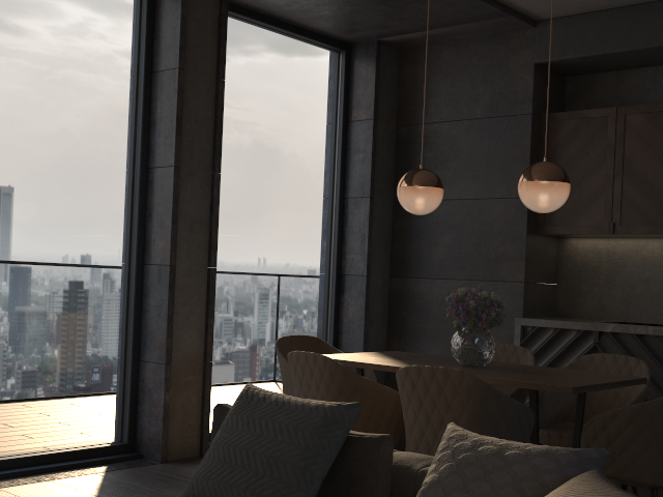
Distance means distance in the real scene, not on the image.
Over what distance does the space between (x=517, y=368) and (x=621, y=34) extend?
2.79 meters

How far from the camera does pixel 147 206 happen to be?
570cm

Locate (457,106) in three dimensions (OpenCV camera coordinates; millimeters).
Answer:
(946, -1069, 6928)

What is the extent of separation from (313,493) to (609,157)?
14.0ft

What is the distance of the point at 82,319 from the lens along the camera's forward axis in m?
5.42

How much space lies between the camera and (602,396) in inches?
188

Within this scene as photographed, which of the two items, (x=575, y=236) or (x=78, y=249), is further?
(x=575, y=236)

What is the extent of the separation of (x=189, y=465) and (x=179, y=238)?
1.38 metres

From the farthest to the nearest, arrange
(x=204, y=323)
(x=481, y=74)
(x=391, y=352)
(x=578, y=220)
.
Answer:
(x=481, y=74), (x=578, y=220), (x=204, y=323), (x=391, y=352)

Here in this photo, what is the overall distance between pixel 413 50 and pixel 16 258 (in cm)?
359

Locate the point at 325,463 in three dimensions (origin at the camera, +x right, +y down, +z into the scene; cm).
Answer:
(-2, 66, 277)

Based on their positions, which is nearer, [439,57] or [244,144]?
[244,144]

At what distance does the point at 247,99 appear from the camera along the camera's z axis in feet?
21.1

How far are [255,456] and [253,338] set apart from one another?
368 centimetres

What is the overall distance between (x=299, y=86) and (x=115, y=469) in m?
3.11

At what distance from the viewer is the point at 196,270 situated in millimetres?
5733

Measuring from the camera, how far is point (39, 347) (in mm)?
5203

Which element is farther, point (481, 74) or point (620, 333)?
point (481, 74)

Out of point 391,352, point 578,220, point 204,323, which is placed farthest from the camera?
point 578,220

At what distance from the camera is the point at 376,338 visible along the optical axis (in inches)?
281

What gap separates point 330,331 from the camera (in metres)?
7.10

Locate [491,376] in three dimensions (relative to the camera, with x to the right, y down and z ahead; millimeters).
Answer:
(698, 559, 3975)

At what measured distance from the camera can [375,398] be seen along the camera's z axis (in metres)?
3.97
